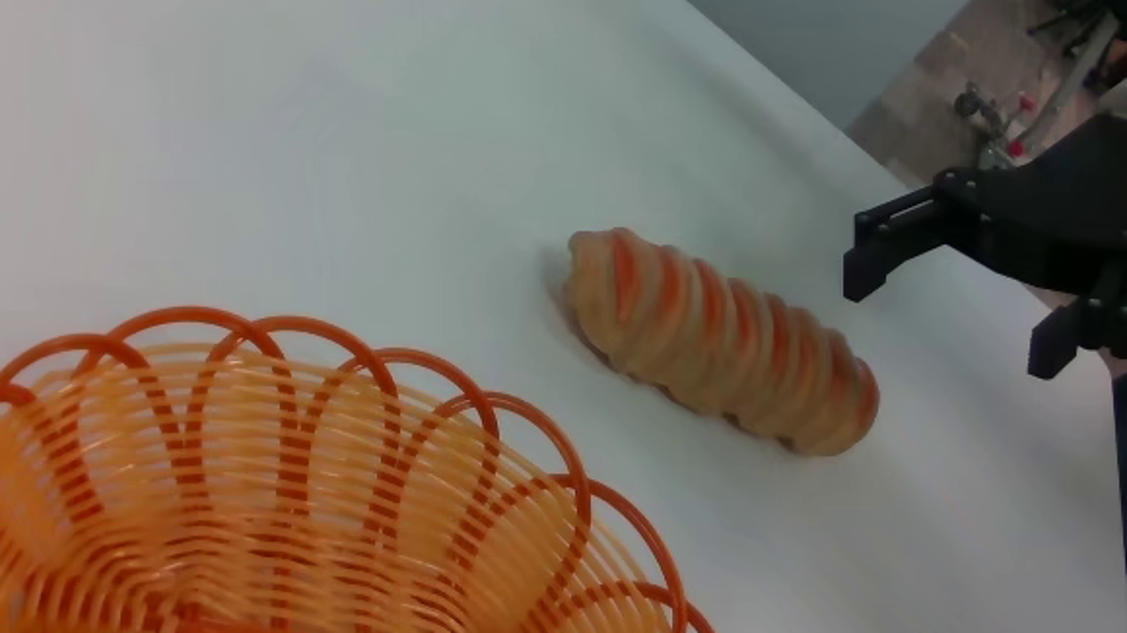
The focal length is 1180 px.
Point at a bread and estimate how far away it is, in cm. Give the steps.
Position in the image: (723, 346)
Edges: (570, 274), (873, 421)
Span in pixels = √((873 − 570)² + (421 − 274)²) = 337 px
True span ≈ 12.9 cm
Depth = focal length × true span ÷ span in pixels = 1180 × 12.9 ÷ 337 = 45.2 cm
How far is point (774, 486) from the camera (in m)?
0.44
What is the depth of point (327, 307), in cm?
36.9
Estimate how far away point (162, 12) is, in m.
0.43
